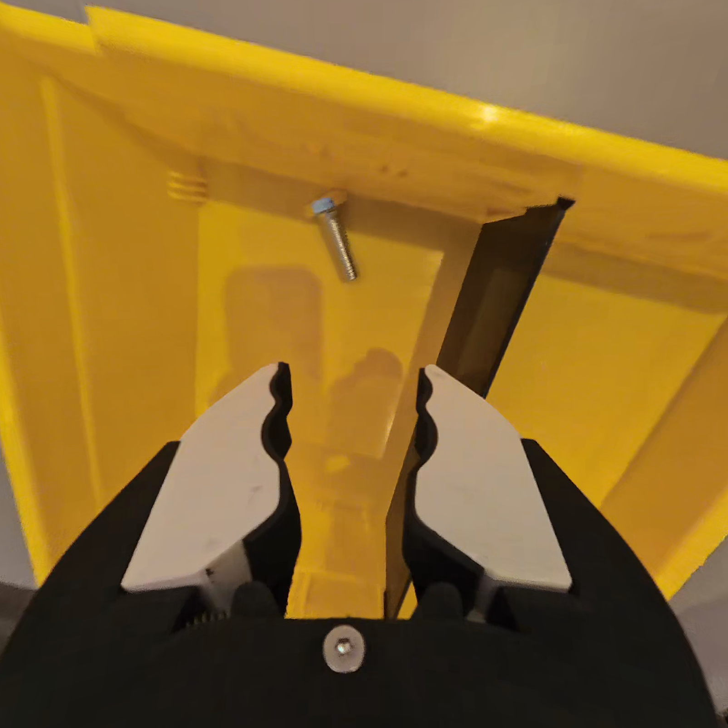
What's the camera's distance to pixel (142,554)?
~62 mm
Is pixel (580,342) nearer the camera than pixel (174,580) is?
nope
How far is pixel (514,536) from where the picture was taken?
~67 mm
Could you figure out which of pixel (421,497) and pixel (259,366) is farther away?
pixel (259,366)
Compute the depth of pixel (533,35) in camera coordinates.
~155 mm
